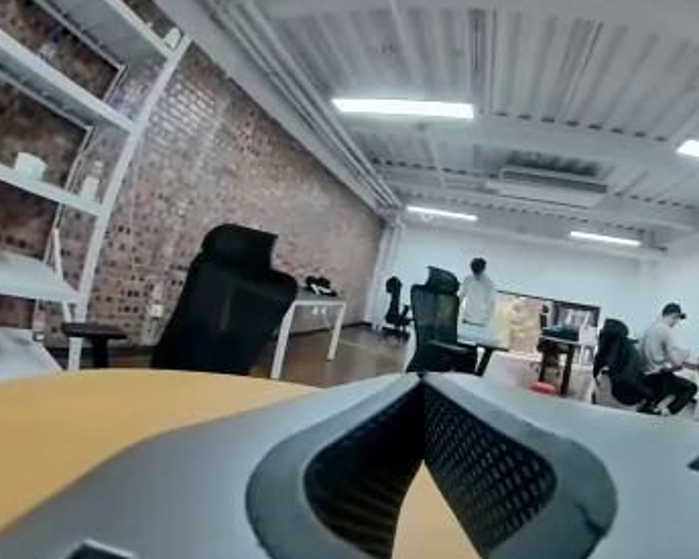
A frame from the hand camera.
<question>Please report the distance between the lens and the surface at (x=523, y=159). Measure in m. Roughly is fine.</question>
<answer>3.07 m</answer>
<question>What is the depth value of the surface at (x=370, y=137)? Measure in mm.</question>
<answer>3699 mm</answer>
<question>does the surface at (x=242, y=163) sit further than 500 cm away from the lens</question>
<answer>No</answer>
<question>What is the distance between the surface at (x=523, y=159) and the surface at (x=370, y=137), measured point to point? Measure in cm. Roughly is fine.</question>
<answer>197 cm</answer>
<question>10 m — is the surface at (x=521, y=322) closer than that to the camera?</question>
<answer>Yes</answer>
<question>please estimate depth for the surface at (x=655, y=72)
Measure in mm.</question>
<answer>1139 mm</answer>
